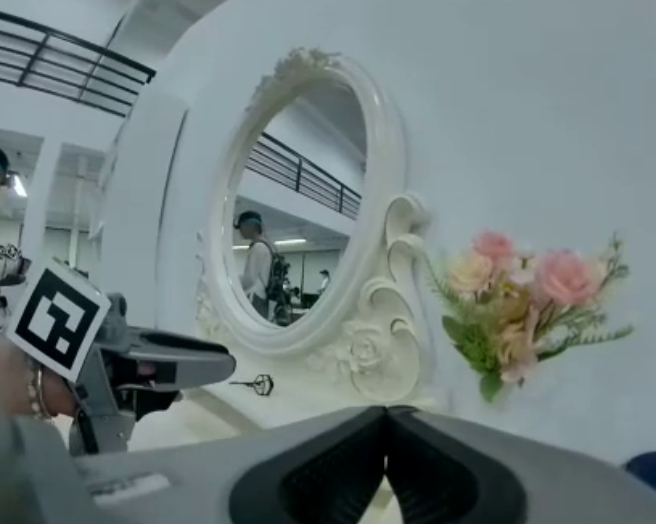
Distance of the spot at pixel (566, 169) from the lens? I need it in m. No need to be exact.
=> Maybe 0.23 m.
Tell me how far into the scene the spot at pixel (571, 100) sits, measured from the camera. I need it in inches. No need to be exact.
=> Looks like 9 in.
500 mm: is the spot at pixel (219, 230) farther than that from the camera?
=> Yes.
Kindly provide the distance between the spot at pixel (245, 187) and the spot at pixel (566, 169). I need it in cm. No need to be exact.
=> 73 cm
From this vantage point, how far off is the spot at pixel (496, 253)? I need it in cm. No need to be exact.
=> It's about 17 cm away.
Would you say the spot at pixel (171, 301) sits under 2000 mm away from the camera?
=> Yes.
